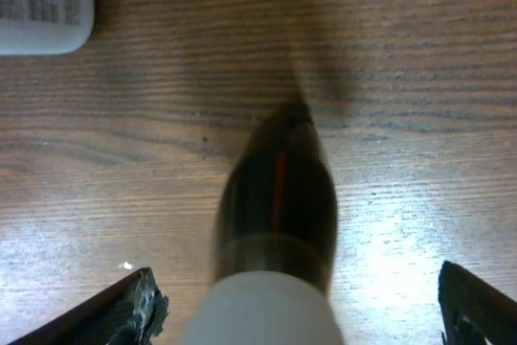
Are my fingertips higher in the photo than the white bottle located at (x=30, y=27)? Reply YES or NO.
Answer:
NO
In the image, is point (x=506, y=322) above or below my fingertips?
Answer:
below
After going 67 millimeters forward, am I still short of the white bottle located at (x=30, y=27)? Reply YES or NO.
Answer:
NO
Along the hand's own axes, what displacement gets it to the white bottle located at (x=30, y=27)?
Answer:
left: 7.8 centimeters; up: 7.2 centimeters; forward: 3.1 centimeters
